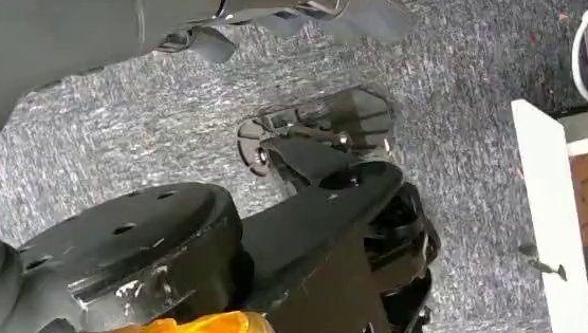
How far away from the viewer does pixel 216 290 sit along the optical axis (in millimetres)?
177

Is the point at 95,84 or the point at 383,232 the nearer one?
the point at 383,232

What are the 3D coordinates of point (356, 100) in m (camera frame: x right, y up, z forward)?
(0.093, 0.098, 0.674)

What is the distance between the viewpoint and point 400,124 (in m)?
0.68

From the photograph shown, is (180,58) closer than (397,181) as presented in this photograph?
No

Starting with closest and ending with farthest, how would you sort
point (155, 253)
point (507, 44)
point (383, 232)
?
point (155, 253) → point (383, 232) → point (507, 44)

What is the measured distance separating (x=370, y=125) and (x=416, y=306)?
0.42 m

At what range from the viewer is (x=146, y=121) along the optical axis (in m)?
0.78

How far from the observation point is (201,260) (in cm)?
17.0

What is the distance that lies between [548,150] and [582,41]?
165 millimetres

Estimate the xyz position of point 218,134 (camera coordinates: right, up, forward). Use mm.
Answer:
(-127, 54, 757)

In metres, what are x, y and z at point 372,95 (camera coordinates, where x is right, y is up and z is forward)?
(0.116, 0.105, 0.669)

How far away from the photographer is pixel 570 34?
590 millimetres

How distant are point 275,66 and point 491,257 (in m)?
0.46

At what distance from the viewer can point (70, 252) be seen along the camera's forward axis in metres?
0.17

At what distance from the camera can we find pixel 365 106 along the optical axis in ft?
2.21

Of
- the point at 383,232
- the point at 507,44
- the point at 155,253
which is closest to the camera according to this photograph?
the point at 155,253

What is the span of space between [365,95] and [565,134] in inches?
10.35

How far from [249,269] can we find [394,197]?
0.12 metres

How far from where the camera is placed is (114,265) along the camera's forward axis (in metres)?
0.16

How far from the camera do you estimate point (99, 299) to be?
0.482ft

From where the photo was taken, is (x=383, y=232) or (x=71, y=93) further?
(x=71, y=93)
